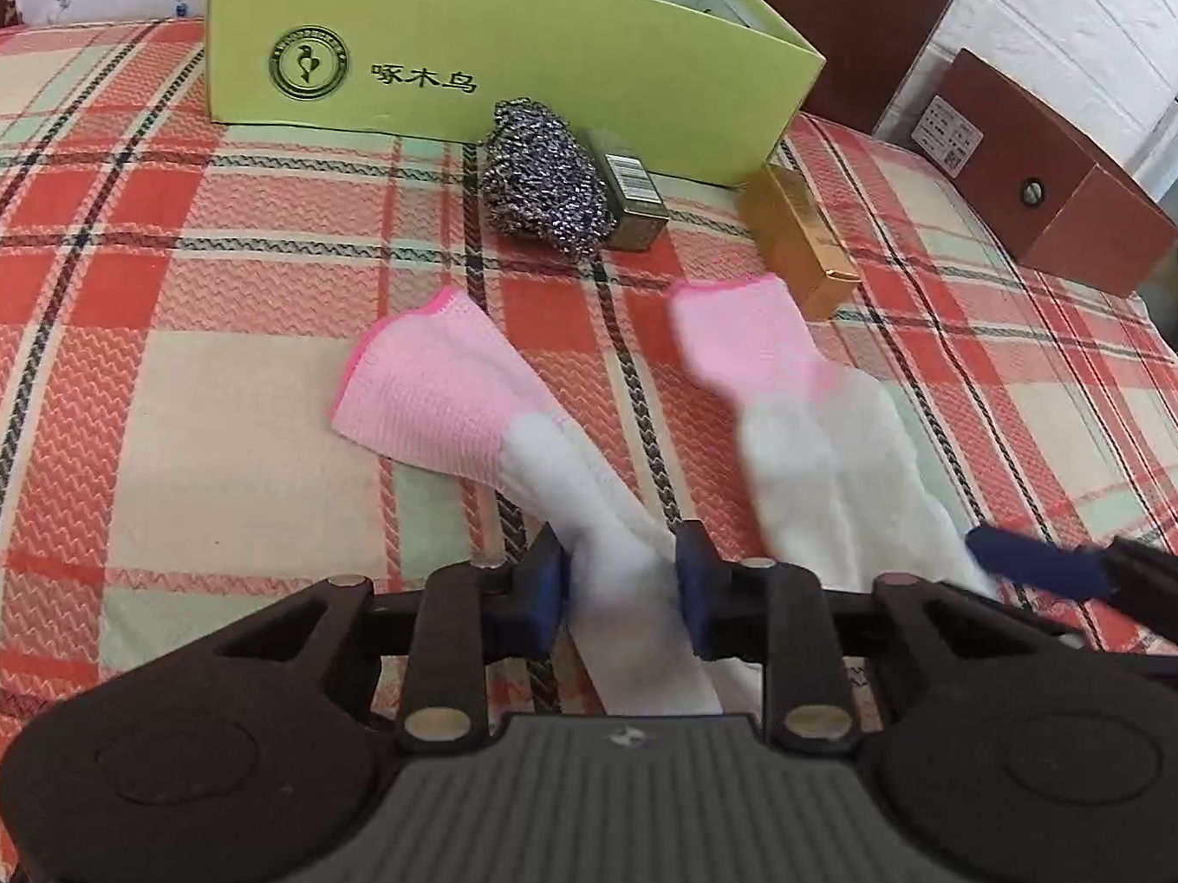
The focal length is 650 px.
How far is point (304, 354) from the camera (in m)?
0.179
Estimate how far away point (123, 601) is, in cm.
11.4
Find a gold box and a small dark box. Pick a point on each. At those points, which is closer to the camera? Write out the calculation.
Gold box: at (801, 243), depth: about 28.1 cm
Small dark box: at (632, 199), depth: about 25.3 cm
Comparison: 25.3 < 28.1
Closer: small dark box
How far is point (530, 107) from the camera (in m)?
0.239
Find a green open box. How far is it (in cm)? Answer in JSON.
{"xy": [497, 44], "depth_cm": 23.5}
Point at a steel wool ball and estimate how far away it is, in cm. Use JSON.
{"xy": [541, 183], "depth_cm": 22.2}
